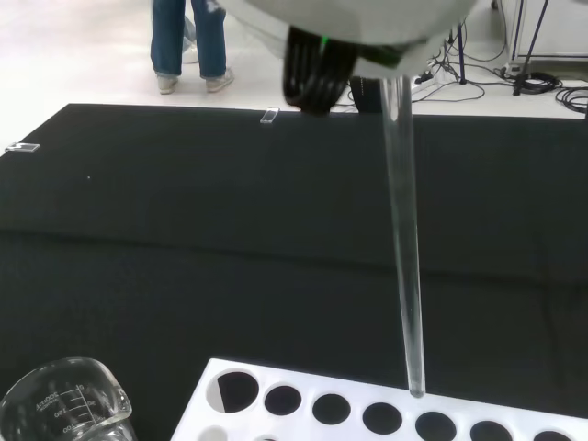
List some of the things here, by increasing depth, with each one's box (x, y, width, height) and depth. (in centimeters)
1. white test tube rack: [172, 359, 416, 82], 32.2 cm
2. glass beaker: [0, 357, 135, 84], 36.8 cm

